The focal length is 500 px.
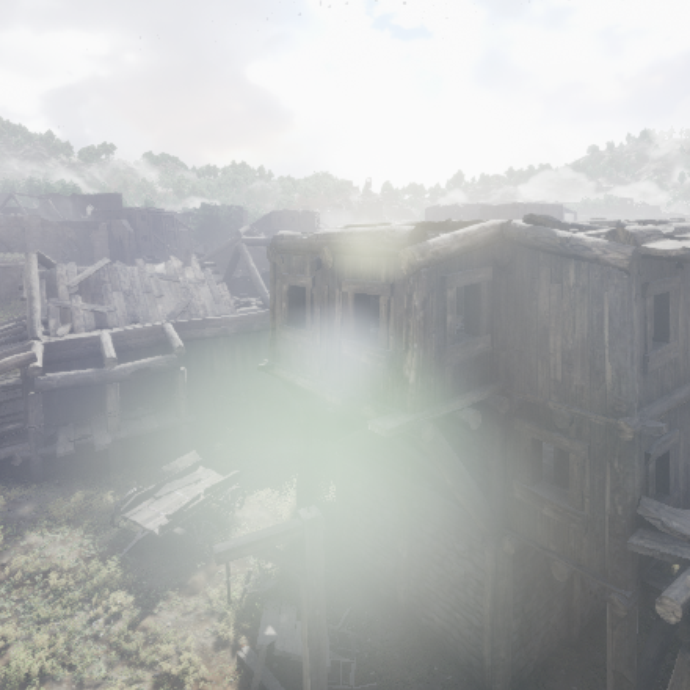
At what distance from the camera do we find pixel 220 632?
1154 centimetres

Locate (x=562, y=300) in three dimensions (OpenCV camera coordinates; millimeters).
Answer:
(3701, -789, 8422)

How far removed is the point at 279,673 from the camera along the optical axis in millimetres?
10825

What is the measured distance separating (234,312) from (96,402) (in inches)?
250

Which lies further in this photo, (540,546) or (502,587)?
(502,587)

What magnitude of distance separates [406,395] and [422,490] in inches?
157

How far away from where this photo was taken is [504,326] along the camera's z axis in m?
9.33

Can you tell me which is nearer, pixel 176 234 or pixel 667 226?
pixel 667 226

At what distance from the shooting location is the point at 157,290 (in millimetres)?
21990

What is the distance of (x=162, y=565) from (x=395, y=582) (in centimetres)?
593

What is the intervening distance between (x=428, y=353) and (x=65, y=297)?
17931 mm

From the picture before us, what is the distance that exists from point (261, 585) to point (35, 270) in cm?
1649

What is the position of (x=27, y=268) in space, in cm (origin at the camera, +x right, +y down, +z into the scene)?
(-1321, -326, 2098)

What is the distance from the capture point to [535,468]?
31.0 feet

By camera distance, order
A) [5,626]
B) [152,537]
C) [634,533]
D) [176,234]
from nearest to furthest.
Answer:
[634,533] → [5,626] → [152,537] → [176,234]

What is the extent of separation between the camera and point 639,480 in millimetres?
8267

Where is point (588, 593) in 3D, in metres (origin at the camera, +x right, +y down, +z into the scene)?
(5.85, 5.86, 12.59)

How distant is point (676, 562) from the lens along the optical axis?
7.35 meters

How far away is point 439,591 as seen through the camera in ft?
37.6

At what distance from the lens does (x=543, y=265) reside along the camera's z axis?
8.65 meters

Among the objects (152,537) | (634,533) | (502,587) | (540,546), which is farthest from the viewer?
(152,537)

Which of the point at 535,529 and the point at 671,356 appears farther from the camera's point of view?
the point at 535,529

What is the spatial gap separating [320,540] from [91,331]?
51.9 ft
